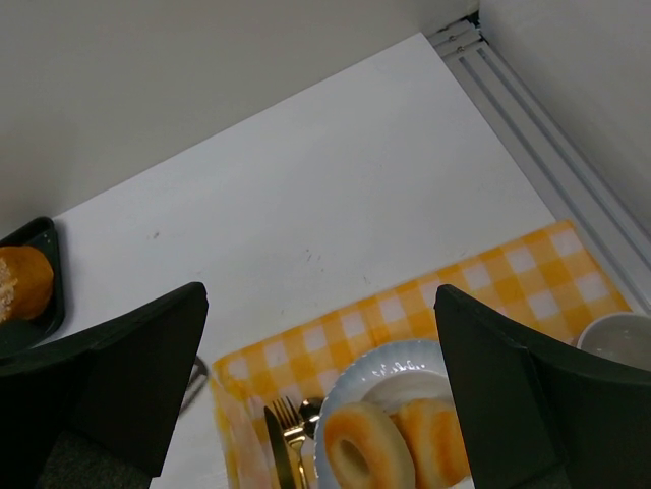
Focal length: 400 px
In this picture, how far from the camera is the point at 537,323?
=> around 415 mm
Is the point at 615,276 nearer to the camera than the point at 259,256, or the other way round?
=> the point at 615,276
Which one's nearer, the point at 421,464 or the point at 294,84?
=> the point at 421,464
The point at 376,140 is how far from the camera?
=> around 583 mm
